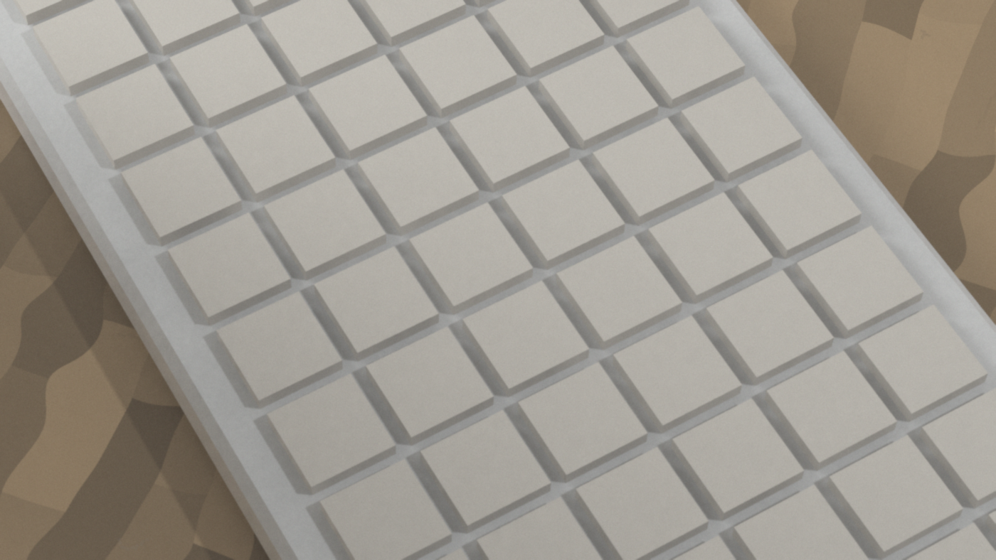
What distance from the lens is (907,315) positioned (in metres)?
0.432

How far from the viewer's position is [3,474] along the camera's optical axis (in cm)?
42.8

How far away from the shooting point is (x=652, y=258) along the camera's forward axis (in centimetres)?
43.8

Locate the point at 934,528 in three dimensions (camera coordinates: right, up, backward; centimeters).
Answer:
(7.2, -4.1, -40.9)

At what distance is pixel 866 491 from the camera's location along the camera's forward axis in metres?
0.410

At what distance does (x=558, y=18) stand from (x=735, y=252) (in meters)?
0.060

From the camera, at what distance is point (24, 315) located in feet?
1.462

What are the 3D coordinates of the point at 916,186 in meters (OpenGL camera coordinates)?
(0.079, 0.018, -0.464)

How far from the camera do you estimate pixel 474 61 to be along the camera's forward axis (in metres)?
0.457

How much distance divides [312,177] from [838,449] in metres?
0.107

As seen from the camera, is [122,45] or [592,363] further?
[122,45]

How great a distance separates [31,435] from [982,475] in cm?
16.4

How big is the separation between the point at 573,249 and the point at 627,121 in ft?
0.098

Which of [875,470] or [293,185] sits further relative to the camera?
[293,185]

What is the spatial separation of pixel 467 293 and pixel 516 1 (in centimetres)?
6.6

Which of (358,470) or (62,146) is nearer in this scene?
(358,470)

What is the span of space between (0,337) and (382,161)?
0.076m

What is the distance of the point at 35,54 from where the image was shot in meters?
0.460

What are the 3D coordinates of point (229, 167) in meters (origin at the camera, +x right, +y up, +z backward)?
(-0.049, 0.020, -0.447)

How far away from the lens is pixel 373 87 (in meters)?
0.453

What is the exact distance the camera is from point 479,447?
0.414 metres
